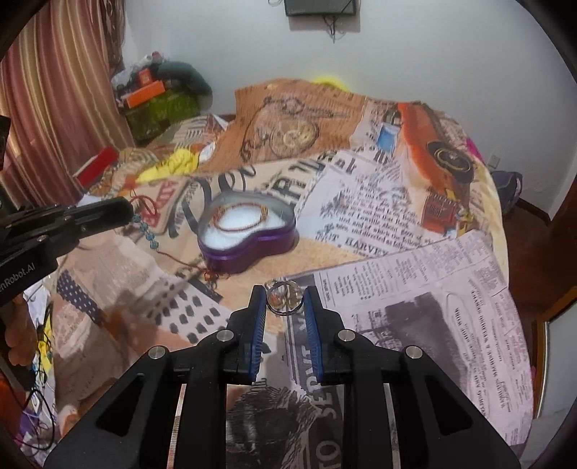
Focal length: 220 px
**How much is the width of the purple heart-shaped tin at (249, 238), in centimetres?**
10.2

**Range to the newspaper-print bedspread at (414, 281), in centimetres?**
18.7

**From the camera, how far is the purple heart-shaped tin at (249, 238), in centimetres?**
20.1

